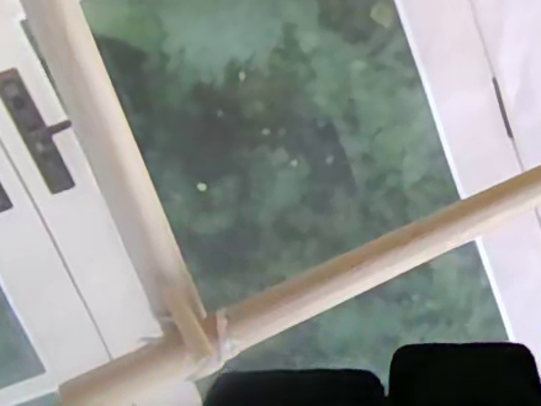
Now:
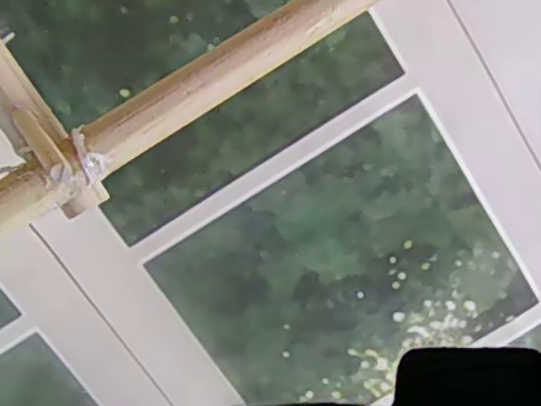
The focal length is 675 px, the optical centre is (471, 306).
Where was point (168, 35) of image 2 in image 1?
[257, 144]
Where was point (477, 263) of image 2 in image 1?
hidden
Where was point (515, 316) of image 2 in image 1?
out of view
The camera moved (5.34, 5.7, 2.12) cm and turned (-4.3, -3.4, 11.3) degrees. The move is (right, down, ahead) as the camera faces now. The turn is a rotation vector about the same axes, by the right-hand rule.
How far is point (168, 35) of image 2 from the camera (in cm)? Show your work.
In image 1: (257, 144)
Lens distortion: small
With the camera's turn undone = (257, 144) rotated by (4.3, 3.4, -11.3) degrees = (264, 135)
Shift in y = 135 - 35 = 100 px
Pixels from centre = 135 - 306 = -171 px
Depth = (focal length * move down - pixels from centre * move ahead) / shift = (675 * 5.7 - (-171) * 2.12) / 100 = (3847.5 - (-362.52)) / 100 = 4210.02 / 100 = 42.1 cm
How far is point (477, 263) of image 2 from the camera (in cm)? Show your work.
In image 1: hidden, so can't triangulate
Depth by eye ~ 50.6 cm
